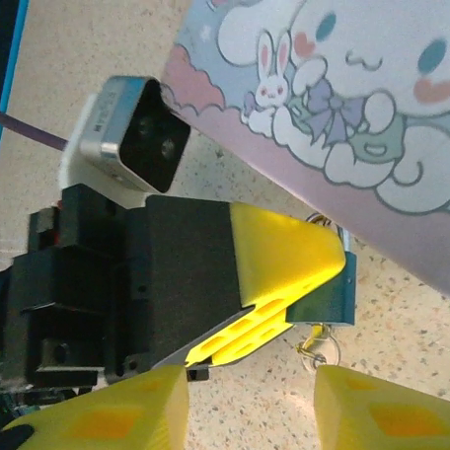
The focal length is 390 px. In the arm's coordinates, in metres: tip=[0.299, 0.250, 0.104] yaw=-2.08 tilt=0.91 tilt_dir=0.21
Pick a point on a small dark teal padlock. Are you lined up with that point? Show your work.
Small dark teal padlock: at (331, 292)
Going straight down, the gripper lands at: (393, 350)
Offset right in the picture ≈ 0.001 m
Offset up in the picture ≈ 0.023 m
Picture right, in the arm's axes = (cos(yaw), sin(yaw)) = (cos(-2.08), sin(-2.08)) = (-0.487, -0.873)
Picture up, in the arm's axes = (-sin(yaw), cos(yaw)) = (0.873, -0.487)
Move = offset right · picture right + offset up · picture up = 0.001 · (-0.487, -0.873) + 0.023 · (0.873, -0.487) = (0.020, -0.012) m
New position = tip + move = (0.299, 0.250) + (0.020, -0.012) = (0.319, 0.238) m
Distance to move = √(0.020² + (-0.012)²) = 0.023 m
Lined up (within 0.02 m)? 0.023 ≥ 0.02, so no
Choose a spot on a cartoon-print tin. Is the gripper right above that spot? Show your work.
Cartoon-print tin: at (392, 109)
Going straight down, the gripper lands at: (393, 350)
Offset right in the picture ≈ 0.034 m
Offset up in the picture ≈ 0.067 m
Picture right, in the arm's axes = (cos(yaw), sin(yaw)) = (cos(-2.08), sin(-2.08)) = (-0.487, -0.873)
Picture up, in the arm's axes = (-sin(yaw), cos(yaw)) = (0.873, -0.487)
Move = offset right · picture right + offset up · picture up = 0.034 · (-0.487, -0.873) + 0.067 · (0.873, -0.487) = (0.042, -0.062) m
New position = tip + move = (0.299, 0.250) + (0.042, -0.062) = (0.341, 0.188) m
Distance to move = √(0.042² + (-0.062)²) = 0.075 m
Lined up (within 0.02 m)? 0.075 ≥ 0.02, so no
